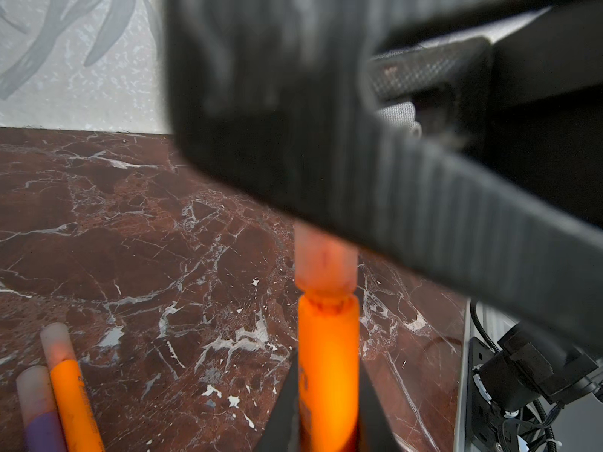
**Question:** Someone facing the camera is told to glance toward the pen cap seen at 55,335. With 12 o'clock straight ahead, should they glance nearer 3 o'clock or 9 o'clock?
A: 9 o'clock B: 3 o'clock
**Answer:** B

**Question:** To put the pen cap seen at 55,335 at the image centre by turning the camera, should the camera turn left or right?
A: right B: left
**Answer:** B

